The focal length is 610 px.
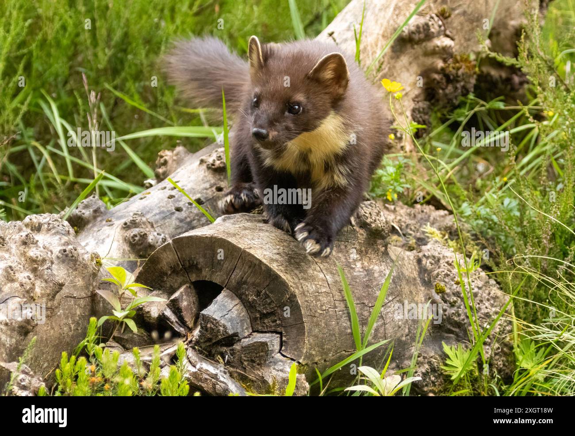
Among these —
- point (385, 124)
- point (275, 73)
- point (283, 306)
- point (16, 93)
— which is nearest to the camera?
point (283, 306)

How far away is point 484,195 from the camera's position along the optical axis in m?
4.45

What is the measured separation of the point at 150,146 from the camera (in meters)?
5.38

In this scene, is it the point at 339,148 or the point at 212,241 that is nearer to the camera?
the point at 212,241

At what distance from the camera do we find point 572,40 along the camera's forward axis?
5051 mm

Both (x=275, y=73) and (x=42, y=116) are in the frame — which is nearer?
(x=275, y=73)

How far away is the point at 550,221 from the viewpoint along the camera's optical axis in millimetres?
3605

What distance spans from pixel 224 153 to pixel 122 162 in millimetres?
1642

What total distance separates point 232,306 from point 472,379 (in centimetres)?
140

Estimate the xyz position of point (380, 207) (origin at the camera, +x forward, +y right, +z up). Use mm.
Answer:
(3873, 591, 65)

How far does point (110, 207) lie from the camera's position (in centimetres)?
411

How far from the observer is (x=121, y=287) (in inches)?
109

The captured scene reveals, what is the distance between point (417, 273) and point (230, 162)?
4.54 feet

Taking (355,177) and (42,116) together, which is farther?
(42,116)

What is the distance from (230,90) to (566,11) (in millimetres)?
3907

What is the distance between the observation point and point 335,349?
9.45 feet

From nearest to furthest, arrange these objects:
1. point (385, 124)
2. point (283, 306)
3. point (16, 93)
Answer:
1. point (283, 306)
2. point (385, 124)
3. point (16, 93)

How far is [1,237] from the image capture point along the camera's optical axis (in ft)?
8.75

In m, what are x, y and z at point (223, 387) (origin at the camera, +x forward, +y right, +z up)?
(2.53, -0.27, -0.70)

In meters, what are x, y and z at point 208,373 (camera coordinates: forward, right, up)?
(2.56, -0.33, -0.65)

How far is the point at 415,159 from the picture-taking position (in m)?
4.75

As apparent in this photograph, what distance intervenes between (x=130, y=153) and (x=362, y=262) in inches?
92.7

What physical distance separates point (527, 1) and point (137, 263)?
3208 mm
